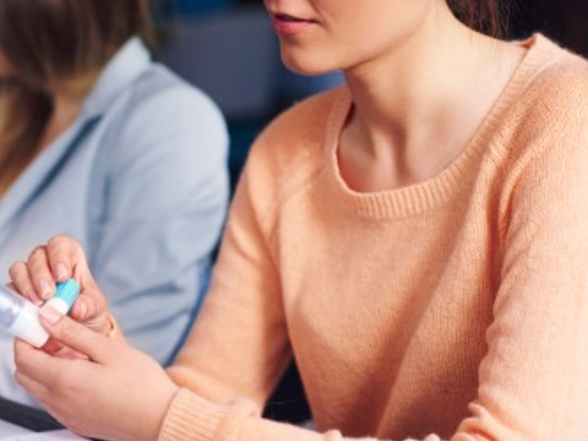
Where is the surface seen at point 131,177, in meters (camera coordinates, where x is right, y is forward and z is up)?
(-0.24, 1.96, 0.06)

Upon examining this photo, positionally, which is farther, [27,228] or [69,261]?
[27,228]

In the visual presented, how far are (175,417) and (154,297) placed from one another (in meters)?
0.77

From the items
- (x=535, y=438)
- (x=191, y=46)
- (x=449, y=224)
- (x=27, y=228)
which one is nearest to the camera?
(x=535, y=438)

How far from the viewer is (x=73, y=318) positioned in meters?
1.33

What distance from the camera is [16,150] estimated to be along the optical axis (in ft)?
7.41

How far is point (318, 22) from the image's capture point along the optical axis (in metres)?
1.33

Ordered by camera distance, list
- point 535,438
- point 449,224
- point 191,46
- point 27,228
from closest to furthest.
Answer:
1. point 535,438
2. point 449,224
3. point 27,228
4. point 191,46

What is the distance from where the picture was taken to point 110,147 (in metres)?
2.02

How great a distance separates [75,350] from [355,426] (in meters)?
0.40

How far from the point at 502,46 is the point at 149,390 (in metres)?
0.54

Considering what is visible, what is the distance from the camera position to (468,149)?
1348mm

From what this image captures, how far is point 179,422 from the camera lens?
114 cm

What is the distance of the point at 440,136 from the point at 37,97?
1063 millimetres

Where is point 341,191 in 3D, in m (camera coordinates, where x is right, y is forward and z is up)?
(0.05, 1.45, 0.03)

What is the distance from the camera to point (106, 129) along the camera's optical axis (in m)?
2.04

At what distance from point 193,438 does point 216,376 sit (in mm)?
396

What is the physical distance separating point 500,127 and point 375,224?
0.18 meters

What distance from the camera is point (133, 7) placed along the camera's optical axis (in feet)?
7.06

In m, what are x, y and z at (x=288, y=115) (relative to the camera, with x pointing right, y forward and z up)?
(-0.01, 1.58, 0.12)

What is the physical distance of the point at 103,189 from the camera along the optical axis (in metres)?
2.04

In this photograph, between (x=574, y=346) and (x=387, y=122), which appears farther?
(x=387, y=122)

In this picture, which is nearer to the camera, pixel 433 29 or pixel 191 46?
pixel 433 29
